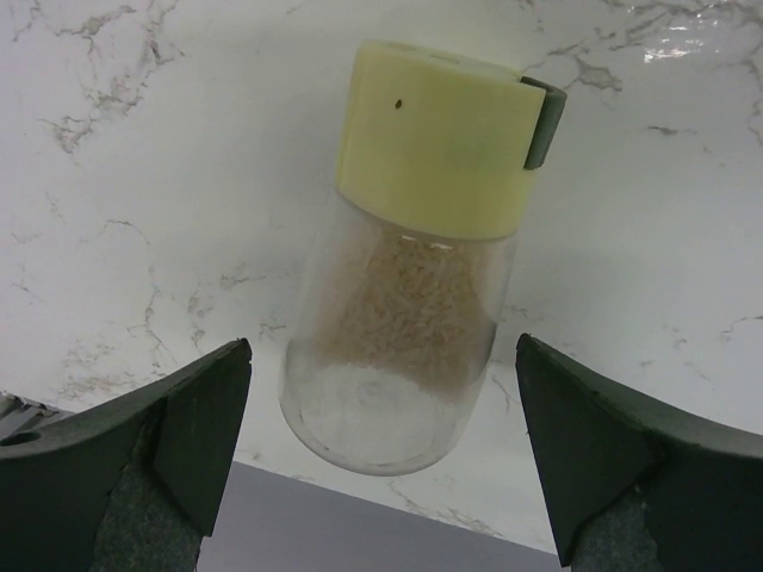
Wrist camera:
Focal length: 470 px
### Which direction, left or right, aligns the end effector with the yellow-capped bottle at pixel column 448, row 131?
Right!

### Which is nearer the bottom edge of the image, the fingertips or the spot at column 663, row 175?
The fingertips

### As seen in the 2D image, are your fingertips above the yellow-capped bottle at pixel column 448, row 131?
No

